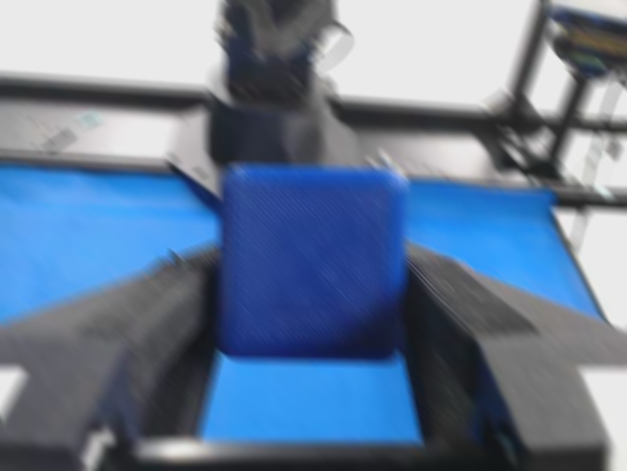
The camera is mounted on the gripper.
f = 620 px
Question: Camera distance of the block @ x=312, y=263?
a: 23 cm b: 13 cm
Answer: b

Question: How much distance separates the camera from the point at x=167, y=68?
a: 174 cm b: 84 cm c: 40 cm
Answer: b

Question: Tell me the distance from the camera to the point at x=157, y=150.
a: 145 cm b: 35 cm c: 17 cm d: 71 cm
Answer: d

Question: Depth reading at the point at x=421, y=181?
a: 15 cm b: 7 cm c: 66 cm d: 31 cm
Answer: c

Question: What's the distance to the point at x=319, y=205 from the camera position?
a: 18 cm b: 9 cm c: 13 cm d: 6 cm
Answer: c

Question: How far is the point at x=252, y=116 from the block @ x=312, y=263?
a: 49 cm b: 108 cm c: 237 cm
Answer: a

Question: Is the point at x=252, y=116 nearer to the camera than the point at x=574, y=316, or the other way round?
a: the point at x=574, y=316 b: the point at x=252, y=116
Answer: a

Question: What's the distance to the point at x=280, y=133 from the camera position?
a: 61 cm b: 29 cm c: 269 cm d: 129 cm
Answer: a

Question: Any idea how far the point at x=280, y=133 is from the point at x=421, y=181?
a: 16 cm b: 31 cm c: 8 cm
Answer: a

